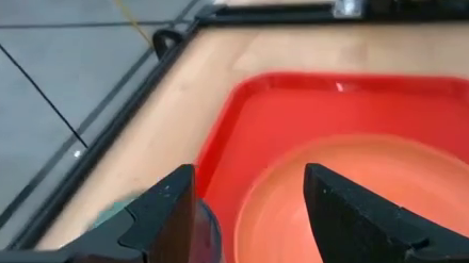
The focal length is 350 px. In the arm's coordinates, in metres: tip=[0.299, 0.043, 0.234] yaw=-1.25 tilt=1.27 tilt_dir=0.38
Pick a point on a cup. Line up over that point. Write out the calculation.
Cup: at (207, 249)
Spot straight below the gripper: below the image
Gap right in the image ≈ -0.034 m
Gap up in the image ≈ 0.035 m
Image right, in the arm's axes = (cos(yaw), sin(yaw)) = (cos(-1.25), sin(-1.25)) = (0.315, -0.949)
Image up, in the arm's axes = (-sin(yaw), cos(yaw)) = (0.949, 0.315)
Move = gap right × image right + gap up × image up = -0.034 × (0.315, -0.949) + 0.035 × (0.949, 0.315) = (0.023, 0.043) m
Target = tip + move = (0.299, 0.043) + (0.023, 0.043) = (0.322, 0.086) m
Length of the move = √(0.023² + 0.043²) = 0.049 m
Already lined up (within 0.02 m)? 0.049 ≥ 0.02, so no
